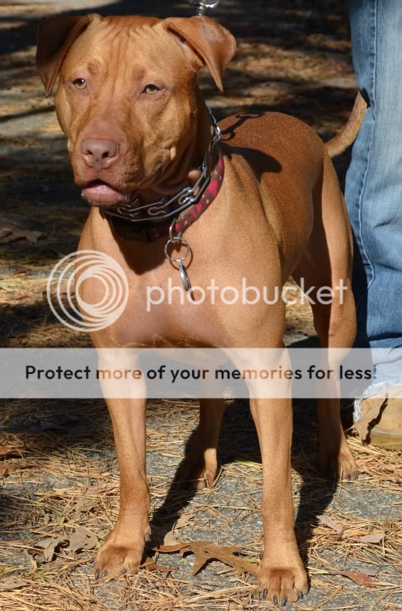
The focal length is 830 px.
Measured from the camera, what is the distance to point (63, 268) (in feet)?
18.4

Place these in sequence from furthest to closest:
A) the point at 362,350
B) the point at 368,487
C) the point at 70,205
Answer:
the point at 70,205
the point at 362,350
the point at 368,487

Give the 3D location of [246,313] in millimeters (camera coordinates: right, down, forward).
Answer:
(149, 28, 2736)

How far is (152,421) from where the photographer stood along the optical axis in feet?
13.1

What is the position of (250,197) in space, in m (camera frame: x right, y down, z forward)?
(0.18, -0.38, 2.96)

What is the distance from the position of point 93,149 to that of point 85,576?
1475 millimetres

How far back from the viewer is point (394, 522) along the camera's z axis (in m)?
3.22

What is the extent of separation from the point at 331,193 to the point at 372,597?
1774 mm

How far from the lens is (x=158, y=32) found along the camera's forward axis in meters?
2.64

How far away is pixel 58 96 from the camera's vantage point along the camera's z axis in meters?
2.69

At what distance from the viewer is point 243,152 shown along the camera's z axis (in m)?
3.34

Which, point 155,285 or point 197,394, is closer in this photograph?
point 155,285

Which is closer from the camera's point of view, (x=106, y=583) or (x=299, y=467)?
(x=106, y=583)

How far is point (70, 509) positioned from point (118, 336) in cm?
80

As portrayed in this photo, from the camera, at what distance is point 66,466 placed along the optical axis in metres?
3.54

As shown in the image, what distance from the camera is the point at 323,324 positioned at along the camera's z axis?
149 inches

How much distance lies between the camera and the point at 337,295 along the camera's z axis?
145 inches

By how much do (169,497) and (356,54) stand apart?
7.04 ft

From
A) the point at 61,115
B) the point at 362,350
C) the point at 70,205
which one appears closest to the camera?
the point at 61,115

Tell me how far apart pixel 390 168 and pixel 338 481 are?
1.43 meters

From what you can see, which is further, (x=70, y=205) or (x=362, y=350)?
(x=70, y=205)

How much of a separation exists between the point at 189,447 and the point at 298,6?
49.7 ft

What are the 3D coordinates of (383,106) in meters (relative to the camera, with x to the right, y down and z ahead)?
(0.81, -0.89, 3.71)
